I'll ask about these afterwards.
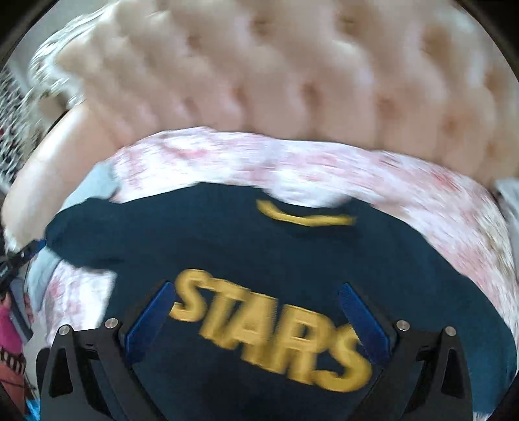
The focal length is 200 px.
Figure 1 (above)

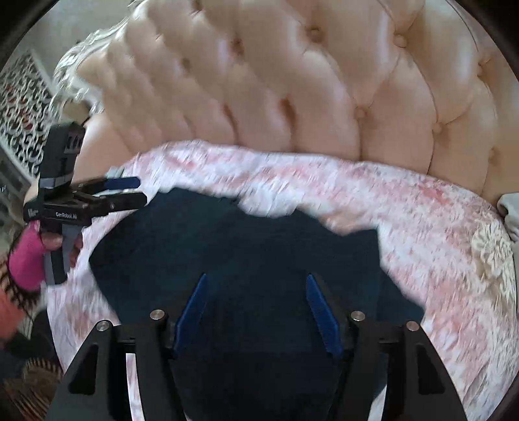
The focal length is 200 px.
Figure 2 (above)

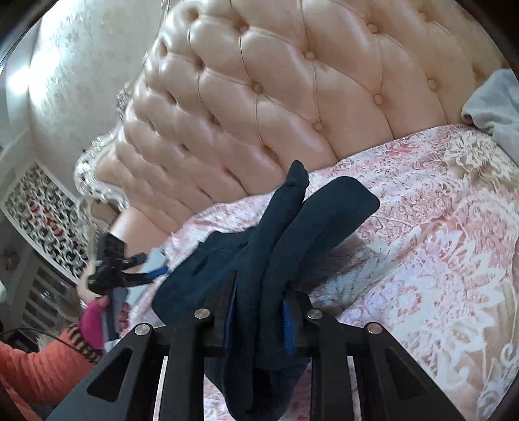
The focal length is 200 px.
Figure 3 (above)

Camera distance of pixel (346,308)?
From the lens, pixel (346,308) is about 15.2 centimetres away.
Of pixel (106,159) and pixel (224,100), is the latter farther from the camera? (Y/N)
N
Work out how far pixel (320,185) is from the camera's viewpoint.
The camera sees pixel (320,185) at a depth of 32.3 centimetres.
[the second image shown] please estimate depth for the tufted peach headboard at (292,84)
The tufted peach headboard at (292,84) sits 24.6 centimetres from the camera.
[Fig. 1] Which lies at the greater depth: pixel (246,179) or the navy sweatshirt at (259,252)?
Given pixel (246,179) and the navy sweatshirt at (259,252), the farther one from the lens is pixel (246,179).
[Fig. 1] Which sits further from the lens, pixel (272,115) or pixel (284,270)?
Of pixel (284,270) and pixel (272,115), the more remote from the camera is pixel (272,115).
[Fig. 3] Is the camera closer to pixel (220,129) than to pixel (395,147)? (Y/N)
N
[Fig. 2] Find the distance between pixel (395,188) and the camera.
The camera sees pixel (395,188) at a depth of 22.2 centimetres.
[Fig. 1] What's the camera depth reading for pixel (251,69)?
Judging by eye, pixel (251,69) is 26.1 centimetres from the camera.
